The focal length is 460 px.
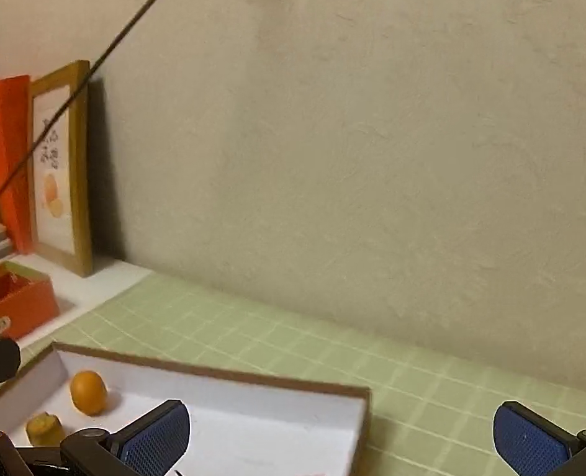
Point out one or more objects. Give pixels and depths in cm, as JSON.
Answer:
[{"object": "white tray", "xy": [275, 423], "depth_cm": 35.8}, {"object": "green checked mat", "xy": [468, 386], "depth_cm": 37.3}]

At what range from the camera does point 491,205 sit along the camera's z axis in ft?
1.25

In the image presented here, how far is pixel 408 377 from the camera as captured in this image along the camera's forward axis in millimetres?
398

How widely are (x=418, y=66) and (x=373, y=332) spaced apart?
286mm

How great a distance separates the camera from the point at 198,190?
1.993ft

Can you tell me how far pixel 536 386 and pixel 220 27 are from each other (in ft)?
1.66

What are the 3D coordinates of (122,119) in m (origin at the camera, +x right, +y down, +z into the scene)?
(-0.265, -0.187, 0.670)

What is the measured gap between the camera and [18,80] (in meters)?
0.78

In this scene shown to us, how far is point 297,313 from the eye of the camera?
52.8 cm

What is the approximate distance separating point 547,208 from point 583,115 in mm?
86

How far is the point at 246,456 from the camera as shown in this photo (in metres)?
0.33

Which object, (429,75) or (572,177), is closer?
(572,177)

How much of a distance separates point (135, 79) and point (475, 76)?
1.562 ft

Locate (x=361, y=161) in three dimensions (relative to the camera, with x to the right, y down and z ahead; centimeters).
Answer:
(6.6, -7.6, 44.9)

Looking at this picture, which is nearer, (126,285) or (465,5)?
(465,5)

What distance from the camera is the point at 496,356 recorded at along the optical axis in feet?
1.36

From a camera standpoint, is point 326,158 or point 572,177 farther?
point 326,158

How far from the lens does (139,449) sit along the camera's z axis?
0.317 ft
